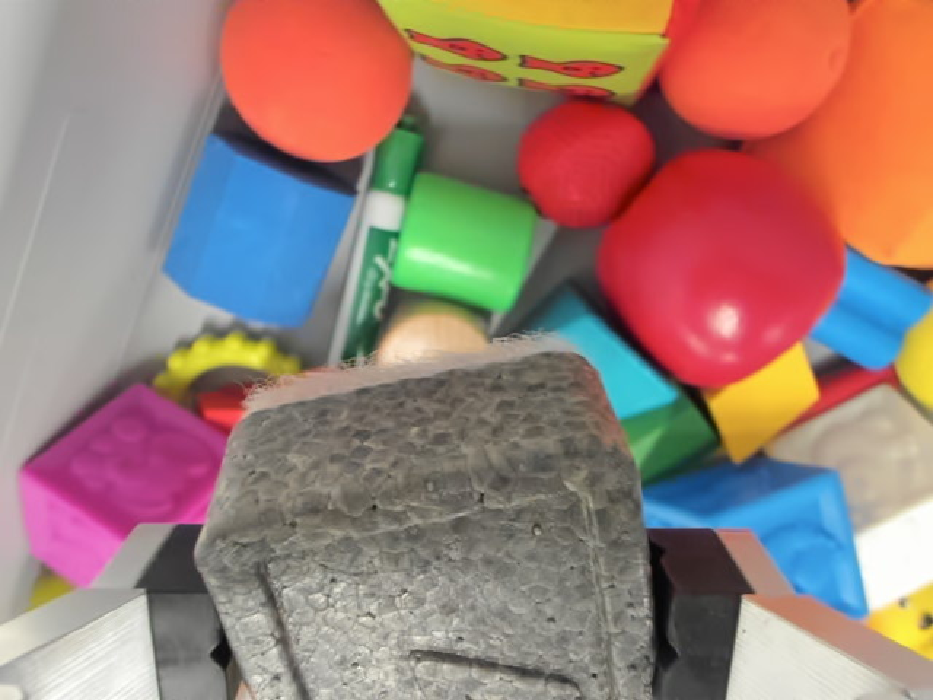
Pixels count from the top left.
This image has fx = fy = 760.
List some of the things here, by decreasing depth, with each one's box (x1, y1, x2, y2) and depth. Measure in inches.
yellow gear ring: [153, 331, 302, 401], 11.4 in
green marker: [329, 121, 424, 363], 11.2 in
white block: [767, 385, 933, 610], 11.1 in
yellow block: [704, 344, 819, 462], 10.9 in
blue block: [812, 249, 933, 370], 10.9 in
yellow block: [29, 570, 73, 610], 10.9 in
magenta block: [20, 385, 226, 586], 10.2 in
blue block: [526, 287, 679, 420], 10.2 in
green cylinder block: [392, 174, 538, 312], 10.0 in
blue block: [644, 458, 867, 618], 10.0 in
blue block: [165, 134, 356, 327], 9.3 in
red plastic apple: [598, 150, 844, 388], 9.1 in
orange ball: [660, 0, 851, 140], 9.0 in
orange ball: [220, 0, 411, 162], 8.8 in
yellow block: [379, 0, 668, 104], 8.0 in

